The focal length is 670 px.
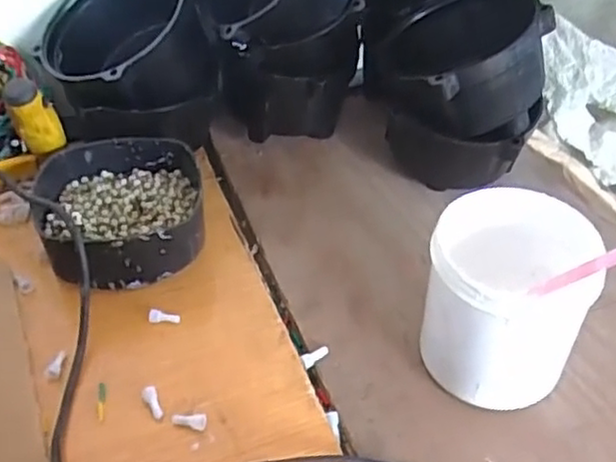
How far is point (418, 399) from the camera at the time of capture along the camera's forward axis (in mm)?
428

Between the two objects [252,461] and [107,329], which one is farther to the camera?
[107,329]

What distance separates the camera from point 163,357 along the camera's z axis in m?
0.445

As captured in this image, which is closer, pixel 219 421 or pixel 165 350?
pixel 219 421

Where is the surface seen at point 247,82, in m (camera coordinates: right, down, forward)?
(-0.051, -0.126, 0.570)

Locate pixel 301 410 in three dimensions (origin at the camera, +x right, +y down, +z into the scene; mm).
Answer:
(-4, 111, 414)

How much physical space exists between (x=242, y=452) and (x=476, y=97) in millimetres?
297

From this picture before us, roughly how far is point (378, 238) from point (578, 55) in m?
0.367

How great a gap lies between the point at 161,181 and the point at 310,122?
0.144 m

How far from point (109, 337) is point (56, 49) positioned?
25.4cm

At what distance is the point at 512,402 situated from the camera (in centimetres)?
41.3

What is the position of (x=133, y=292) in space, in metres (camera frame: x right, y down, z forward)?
(-0.125, 0.044, 0.483)

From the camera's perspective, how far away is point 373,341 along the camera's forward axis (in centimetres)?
46.1

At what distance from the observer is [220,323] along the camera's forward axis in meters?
0.466

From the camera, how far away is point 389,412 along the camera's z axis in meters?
0.421

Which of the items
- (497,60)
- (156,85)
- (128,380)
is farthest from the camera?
(156,85)

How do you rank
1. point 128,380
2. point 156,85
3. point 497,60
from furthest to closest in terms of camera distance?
1. point 156,85
2. point 497,60
3. point 128,380

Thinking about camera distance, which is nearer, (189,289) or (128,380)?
(128,380)

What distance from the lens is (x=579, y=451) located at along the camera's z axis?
1.306ft

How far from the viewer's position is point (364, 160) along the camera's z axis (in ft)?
2.000

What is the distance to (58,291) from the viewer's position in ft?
1.599

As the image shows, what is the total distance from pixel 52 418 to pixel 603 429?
33.6cm

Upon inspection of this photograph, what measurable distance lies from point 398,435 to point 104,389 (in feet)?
0.612
